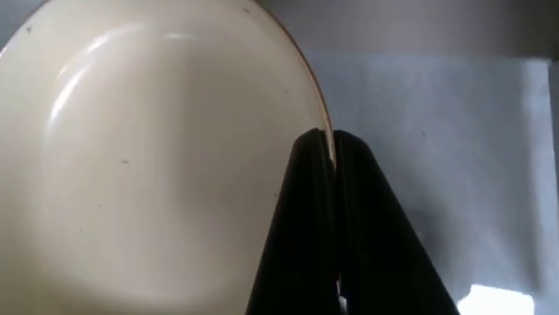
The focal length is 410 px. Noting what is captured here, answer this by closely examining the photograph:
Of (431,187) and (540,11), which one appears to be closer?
(540,11)

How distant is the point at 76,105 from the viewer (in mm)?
175

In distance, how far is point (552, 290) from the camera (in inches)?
25.76

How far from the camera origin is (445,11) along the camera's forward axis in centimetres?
51.7

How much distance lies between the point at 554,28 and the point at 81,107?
1.770 feet

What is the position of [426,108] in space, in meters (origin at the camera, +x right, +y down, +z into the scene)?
(0.252, -0.084, 0.698)

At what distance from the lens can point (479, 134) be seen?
67.4 centimetres

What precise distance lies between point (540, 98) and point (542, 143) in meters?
0.071

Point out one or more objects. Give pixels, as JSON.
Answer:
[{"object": "plate", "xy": [137, 156]}]

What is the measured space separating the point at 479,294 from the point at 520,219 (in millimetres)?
146

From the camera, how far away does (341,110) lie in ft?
2.434

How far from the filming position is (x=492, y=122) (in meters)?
0.667

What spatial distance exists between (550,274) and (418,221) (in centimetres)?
22.4

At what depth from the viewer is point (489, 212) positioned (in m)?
0.677

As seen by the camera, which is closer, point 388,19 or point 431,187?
point 388,19

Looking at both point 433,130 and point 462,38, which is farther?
point 433,130

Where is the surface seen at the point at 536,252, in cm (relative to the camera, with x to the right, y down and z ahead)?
(42.4, 15.6, 65.8)

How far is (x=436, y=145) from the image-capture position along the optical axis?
2.284 feet
